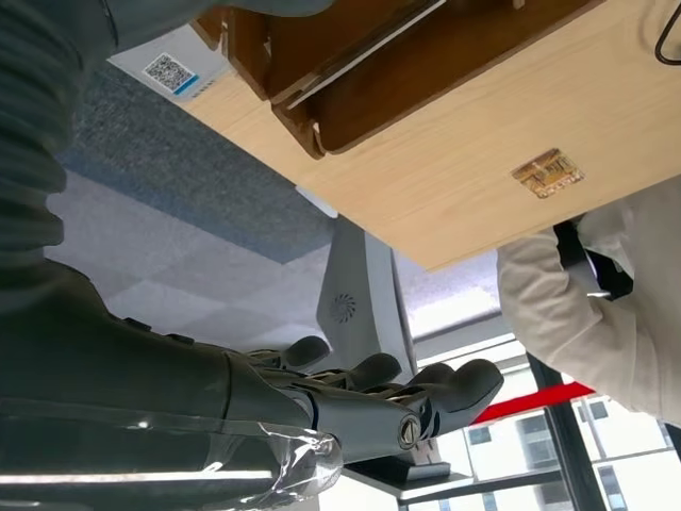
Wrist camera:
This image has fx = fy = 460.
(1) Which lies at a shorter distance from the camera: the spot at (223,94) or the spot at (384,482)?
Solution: spot at (223,94)
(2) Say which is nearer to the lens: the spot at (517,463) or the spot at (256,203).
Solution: spot at (256,203)
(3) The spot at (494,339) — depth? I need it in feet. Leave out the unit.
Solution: 10.8
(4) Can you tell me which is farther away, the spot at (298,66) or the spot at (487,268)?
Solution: spot at (487,268)
